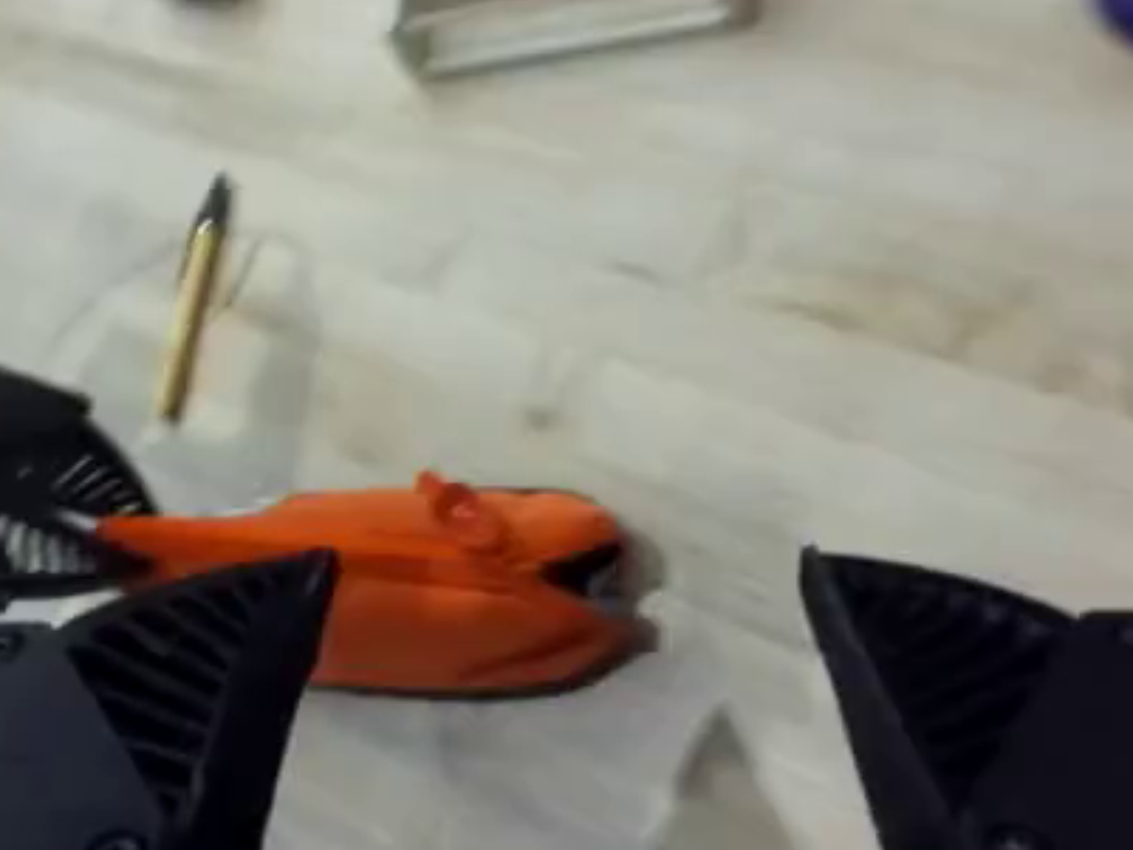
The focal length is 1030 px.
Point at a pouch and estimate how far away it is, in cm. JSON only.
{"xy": [394, 594], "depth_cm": 38.6}
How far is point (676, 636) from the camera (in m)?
0.429
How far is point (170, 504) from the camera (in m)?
0.533
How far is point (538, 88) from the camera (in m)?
0.543
